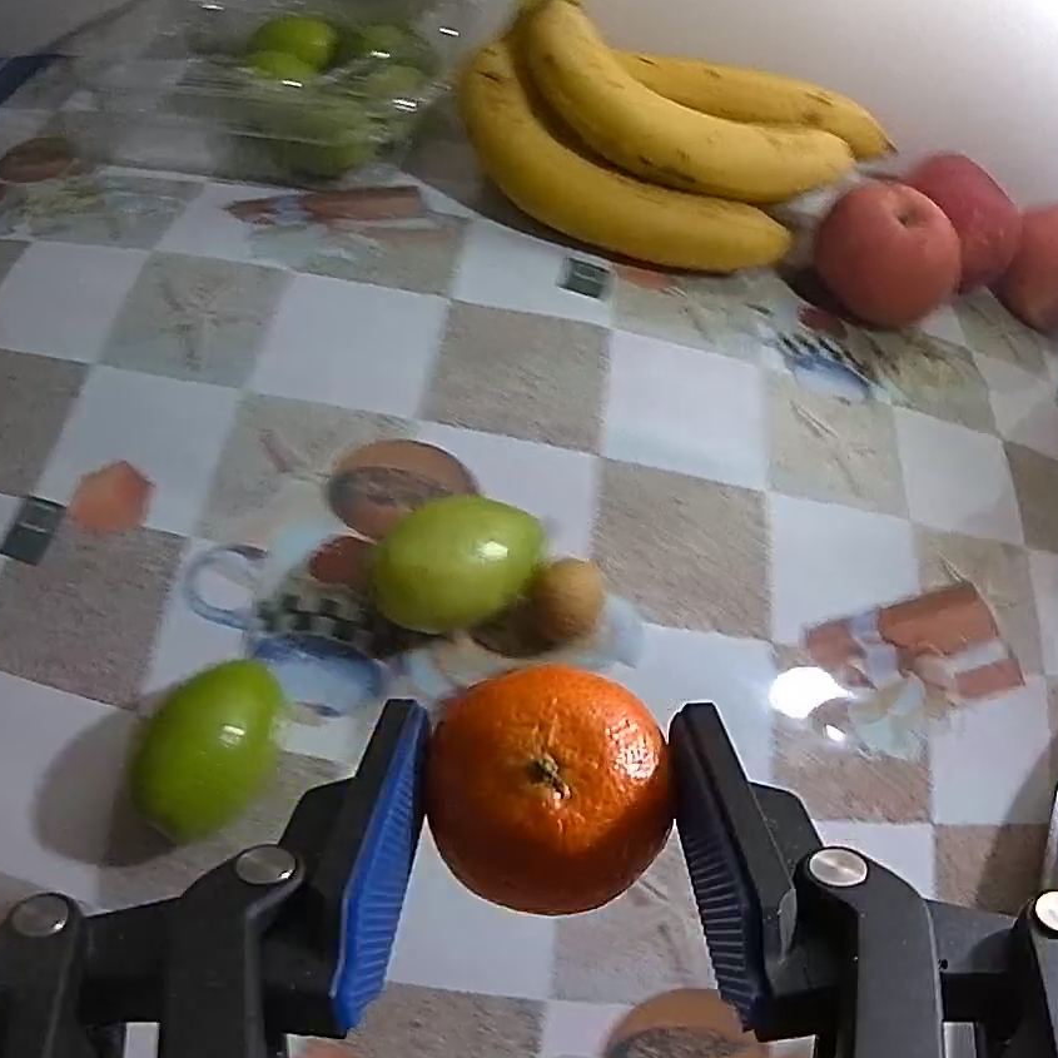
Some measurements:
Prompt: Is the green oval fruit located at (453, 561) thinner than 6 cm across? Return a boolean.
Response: true

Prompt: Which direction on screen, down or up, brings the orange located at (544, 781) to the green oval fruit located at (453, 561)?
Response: up

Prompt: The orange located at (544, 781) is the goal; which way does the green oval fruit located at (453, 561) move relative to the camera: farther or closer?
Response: closer

